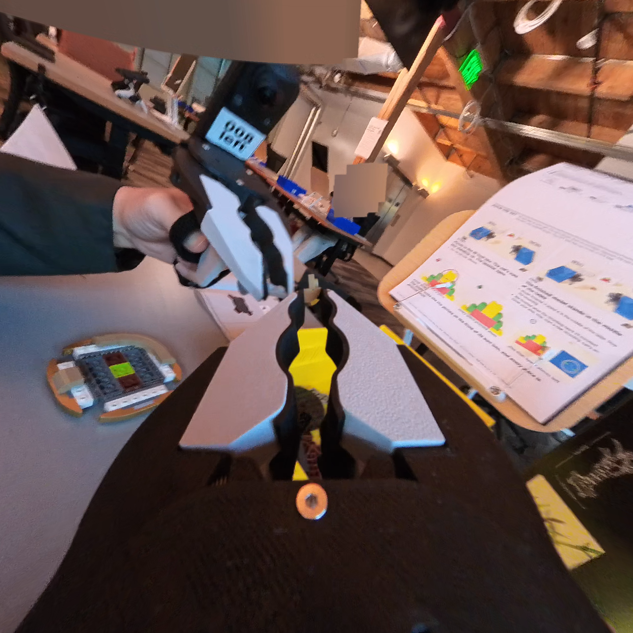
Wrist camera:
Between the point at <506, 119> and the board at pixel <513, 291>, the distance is 226.5 inches.
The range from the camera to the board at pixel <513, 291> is 15.7 inches.
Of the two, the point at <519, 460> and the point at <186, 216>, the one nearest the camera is the point at <186, 216>.
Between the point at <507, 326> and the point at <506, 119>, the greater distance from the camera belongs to the point at <506, 119>.
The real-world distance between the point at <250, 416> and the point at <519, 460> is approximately 109.8 inches.
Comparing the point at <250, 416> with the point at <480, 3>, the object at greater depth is the point at <480, 3>.
